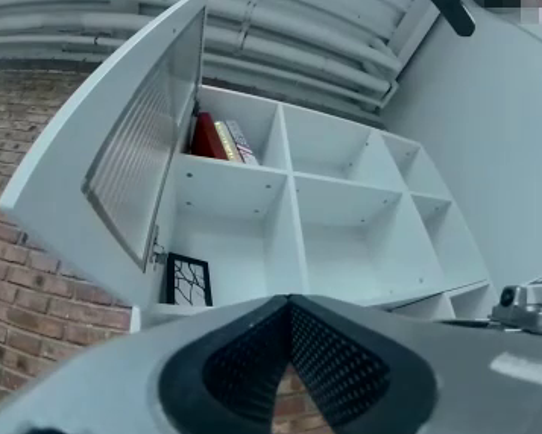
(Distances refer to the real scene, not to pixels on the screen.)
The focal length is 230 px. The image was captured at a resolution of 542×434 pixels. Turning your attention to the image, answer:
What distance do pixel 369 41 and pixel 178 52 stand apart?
1.624m

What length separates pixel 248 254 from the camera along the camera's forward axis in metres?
0.664

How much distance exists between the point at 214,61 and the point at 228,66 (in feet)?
0.281

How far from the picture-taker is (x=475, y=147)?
91.4 centimetres

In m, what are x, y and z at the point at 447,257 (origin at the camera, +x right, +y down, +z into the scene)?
(0.672, 0.172, 0.751)

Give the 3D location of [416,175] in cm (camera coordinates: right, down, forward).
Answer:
(65.6, -17.6, 90.9)

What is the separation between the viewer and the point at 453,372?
0.046 m

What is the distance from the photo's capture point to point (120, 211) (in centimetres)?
22.6

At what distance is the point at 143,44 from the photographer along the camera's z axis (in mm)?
192

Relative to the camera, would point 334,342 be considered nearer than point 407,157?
Yes

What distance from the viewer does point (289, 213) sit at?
0.517 meters

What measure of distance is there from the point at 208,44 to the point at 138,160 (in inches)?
45.29

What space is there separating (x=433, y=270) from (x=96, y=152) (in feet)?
2.436

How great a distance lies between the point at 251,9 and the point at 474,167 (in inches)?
55.00

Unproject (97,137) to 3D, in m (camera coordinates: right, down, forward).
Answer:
(-0.144, -0.062, 0.156)

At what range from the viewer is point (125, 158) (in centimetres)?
22.0

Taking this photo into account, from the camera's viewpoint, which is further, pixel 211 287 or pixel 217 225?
pixel 217 225

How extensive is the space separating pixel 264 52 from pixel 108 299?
127.7 centimetres

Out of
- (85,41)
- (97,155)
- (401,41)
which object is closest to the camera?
(97,155)

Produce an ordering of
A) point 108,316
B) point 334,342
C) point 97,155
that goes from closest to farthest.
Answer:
point 334,342 < point 97,155 < point 108,316

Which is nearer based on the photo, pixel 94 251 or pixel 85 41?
pixel 94 251

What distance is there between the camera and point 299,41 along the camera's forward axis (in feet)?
4.176

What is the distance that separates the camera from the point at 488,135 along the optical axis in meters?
0.840
